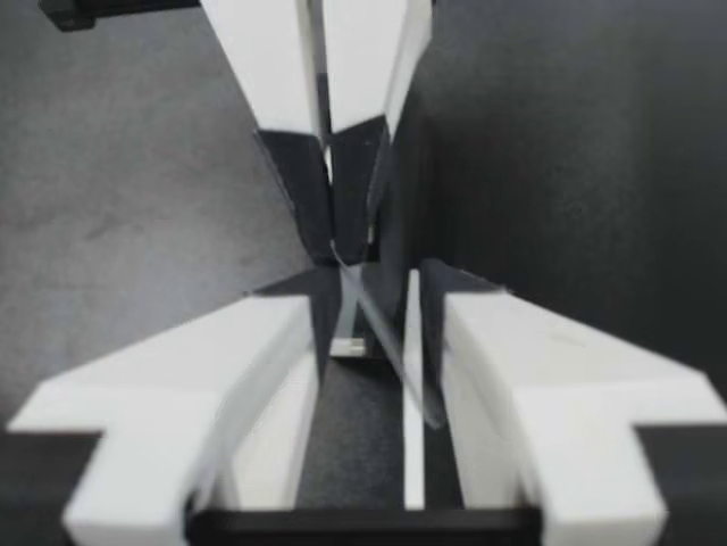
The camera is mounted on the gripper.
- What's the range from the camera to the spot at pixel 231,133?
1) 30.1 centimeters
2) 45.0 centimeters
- 2
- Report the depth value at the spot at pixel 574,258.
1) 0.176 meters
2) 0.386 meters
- 2
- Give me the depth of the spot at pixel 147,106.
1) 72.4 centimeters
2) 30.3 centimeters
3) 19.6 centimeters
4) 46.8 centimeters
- 4
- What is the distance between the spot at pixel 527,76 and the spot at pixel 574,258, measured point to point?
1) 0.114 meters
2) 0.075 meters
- 1
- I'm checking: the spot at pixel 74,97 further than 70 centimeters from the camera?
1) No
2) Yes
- 1
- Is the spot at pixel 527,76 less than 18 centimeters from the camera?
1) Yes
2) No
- 2
